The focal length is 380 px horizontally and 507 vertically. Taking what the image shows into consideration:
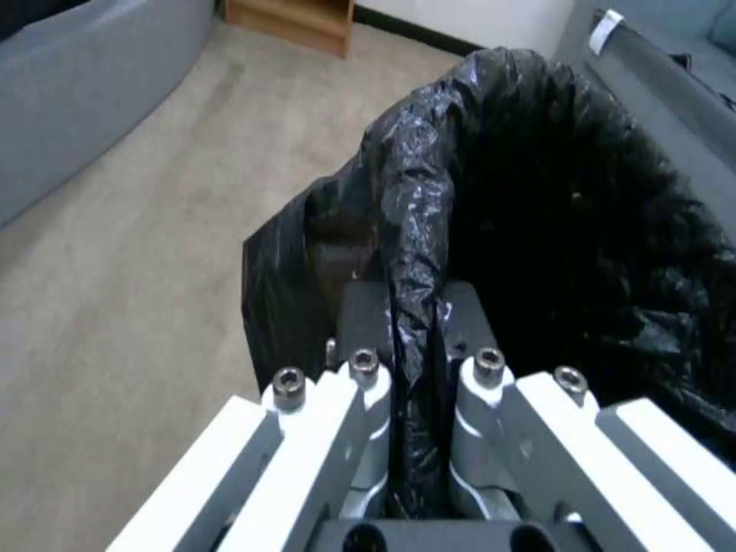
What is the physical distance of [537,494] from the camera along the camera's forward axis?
0.219ft

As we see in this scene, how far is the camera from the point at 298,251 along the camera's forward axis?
13.5cm

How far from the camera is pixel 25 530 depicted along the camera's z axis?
1.277 ft

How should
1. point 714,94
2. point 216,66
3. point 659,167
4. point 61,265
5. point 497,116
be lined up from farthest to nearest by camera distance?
point 216,66, point 714,94, point 61,265, point 659,167, point 497,116

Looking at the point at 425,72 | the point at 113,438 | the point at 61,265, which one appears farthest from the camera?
the point at 425,72

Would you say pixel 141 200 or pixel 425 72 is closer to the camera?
pixel 141 200

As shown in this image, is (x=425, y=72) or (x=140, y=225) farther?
(x=425, y=72)

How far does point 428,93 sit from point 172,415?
48.7 centimetres

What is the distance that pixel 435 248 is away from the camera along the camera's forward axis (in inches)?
3.98

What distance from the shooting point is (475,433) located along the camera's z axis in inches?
3.03

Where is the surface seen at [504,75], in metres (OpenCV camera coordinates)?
(0.054, -0.060, 0.148)

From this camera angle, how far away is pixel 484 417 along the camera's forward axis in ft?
0.25

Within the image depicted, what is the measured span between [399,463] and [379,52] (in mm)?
1432

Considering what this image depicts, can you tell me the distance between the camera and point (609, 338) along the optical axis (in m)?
0.22

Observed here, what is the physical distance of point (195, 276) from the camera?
621mm

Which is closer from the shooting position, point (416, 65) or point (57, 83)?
point (57, 83)

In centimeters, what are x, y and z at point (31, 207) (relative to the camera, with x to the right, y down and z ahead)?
(-55.8, -8.7, 61.6)

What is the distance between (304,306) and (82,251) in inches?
24.83

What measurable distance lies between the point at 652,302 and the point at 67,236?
76.2 cm

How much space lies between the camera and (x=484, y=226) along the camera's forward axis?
0.654 feet

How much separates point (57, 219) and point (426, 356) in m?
0.75

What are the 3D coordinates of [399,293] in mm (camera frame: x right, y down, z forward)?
(8, 3, 96)

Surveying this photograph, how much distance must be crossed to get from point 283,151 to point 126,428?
1.828 feet
